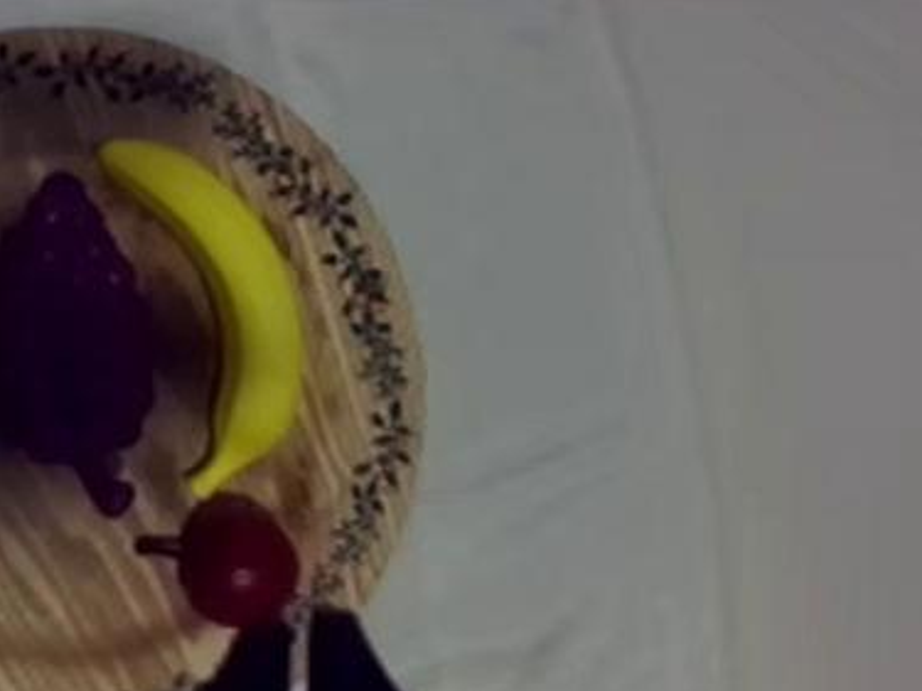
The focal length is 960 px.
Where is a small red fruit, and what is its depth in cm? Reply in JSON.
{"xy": [232, 547], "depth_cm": 36.7}
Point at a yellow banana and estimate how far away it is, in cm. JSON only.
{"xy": [193, 200], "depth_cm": 35.3}
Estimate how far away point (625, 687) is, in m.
0.485
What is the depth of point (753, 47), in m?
0.428
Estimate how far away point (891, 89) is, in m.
0.374
